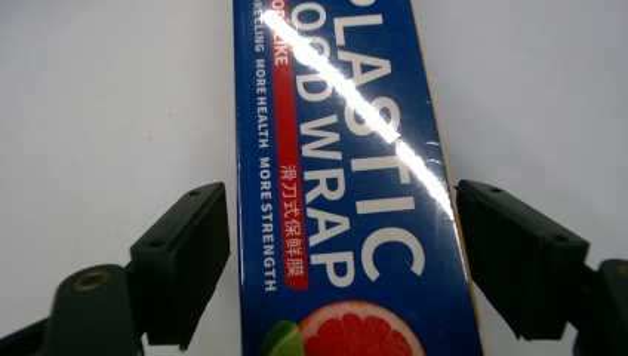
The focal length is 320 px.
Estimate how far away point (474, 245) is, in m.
0.080
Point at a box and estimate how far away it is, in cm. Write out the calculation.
Location: (354, 278)
Edge pixels: (239, 180), (444, 176)
Size in the image = √((444 - 239)² + (180 - 176)²) = 205 px
Actual size ≈ 5.4 cm
Distance = focal length × actual size / size in the image = 320 × 5.4 / 205 = 8.4 cm
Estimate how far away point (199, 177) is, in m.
0.138
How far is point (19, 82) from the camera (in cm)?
15.0
